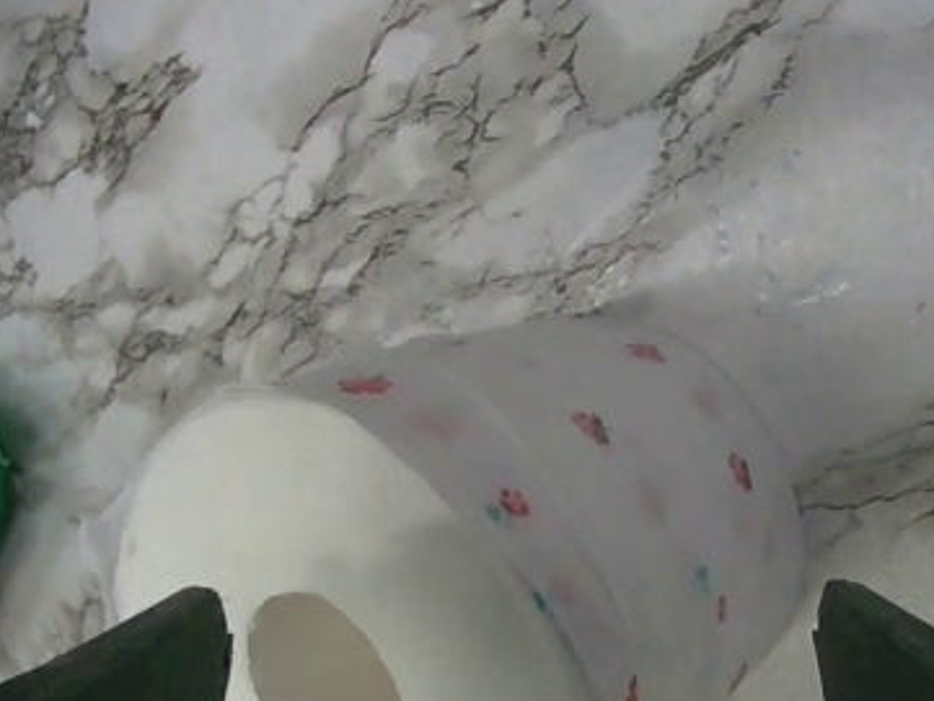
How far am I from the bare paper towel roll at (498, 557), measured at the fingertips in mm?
13

